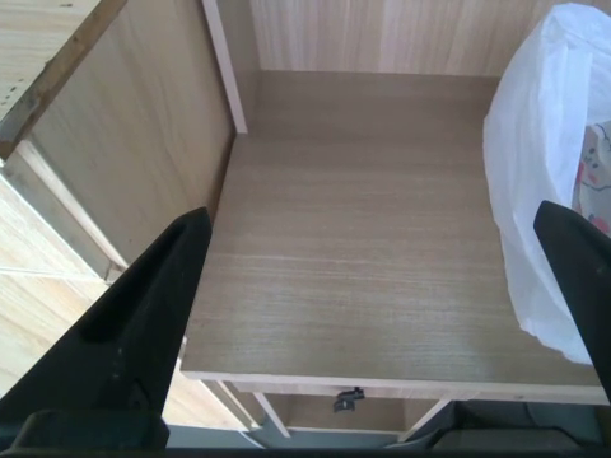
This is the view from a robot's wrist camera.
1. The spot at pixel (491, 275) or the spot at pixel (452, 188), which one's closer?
spot at pixel (491, 275)
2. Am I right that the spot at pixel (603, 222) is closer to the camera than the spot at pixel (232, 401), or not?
Yep.
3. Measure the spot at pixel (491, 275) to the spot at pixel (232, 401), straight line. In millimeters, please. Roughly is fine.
506
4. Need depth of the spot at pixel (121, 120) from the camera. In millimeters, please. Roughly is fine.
331
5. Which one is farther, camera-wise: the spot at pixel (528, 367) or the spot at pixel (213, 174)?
spot at pixel (213, 174)
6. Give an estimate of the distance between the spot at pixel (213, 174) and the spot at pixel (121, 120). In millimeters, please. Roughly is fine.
202
